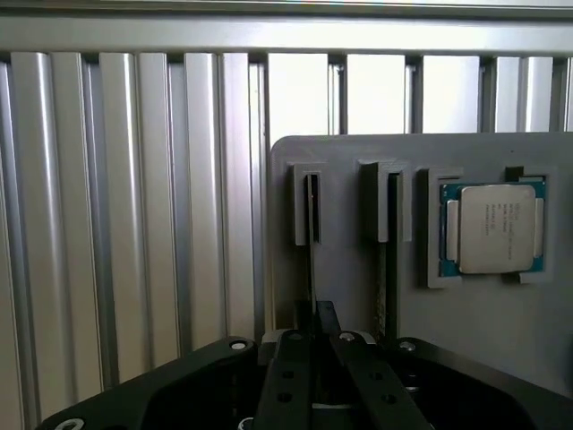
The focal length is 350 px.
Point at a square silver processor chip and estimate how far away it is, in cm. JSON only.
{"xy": [496, 212], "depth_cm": 16.4}
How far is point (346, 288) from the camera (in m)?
0.177
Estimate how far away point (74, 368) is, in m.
0.178
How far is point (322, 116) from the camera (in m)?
0.177
